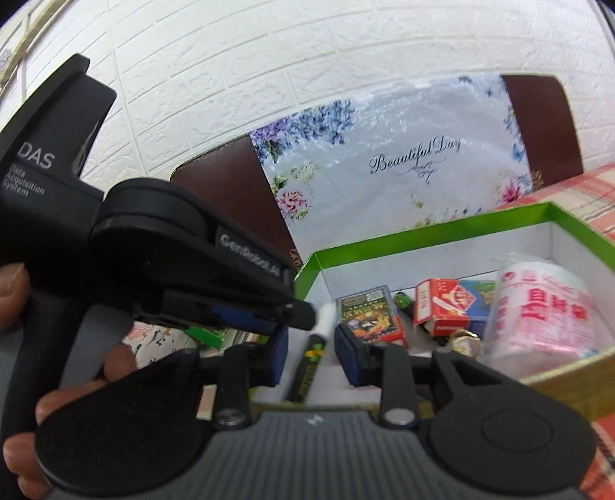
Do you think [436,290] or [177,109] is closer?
[436,290]

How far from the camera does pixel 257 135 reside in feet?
1.34

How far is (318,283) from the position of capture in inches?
12.01

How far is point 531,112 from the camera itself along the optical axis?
38.0cm

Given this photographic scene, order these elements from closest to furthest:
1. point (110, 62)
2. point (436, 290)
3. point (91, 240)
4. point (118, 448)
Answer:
point (118, 448) → point (91, 240) → point (436, 290) → point (110, 62)

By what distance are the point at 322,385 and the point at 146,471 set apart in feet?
0.65

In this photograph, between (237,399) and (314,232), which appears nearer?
(237,399)

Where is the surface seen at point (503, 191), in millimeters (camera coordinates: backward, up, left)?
(-431, 138, -346)

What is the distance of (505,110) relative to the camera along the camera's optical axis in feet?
1.26

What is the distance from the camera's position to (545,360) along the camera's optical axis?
111mm

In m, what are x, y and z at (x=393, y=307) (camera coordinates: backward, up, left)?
(-0.255, -0.038, -0.072)

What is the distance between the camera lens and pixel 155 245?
69 mm

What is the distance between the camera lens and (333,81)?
0.40 m

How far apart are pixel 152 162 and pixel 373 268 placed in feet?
1.38

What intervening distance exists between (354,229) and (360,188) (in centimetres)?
6.7

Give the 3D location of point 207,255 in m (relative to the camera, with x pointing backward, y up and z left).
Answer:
(-0.079, 0.003, 0.031)

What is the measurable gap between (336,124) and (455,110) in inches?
8.28

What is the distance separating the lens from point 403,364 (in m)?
0.08

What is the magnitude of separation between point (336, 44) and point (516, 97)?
353 millimetres

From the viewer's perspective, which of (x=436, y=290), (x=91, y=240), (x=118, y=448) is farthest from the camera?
(x=436, y=290)

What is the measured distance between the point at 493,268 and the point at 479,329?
12.0 centimetres

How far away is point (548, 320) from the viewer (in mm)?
123

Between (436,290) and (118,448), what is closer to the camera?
(118,448)
